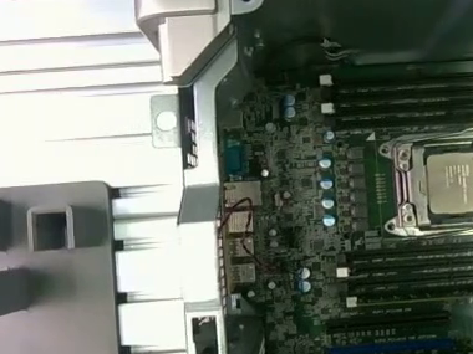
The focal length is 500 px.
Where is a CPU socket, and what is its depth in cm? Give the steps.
Pixel: (451, 186)
Edges: (447, 134), (455, 232)
Apparent size = √((455 - 447)² + (232 - 134)²) = 98 px
Physical size ≈ 7.1 cm
Depth = focal length · physical size / apparent size = 500 · 7.1 / 98 = 36.2 cm
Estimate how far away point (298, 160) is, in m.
0.359
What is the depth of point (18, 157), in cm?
37.0
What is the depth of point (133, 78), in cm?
37.5
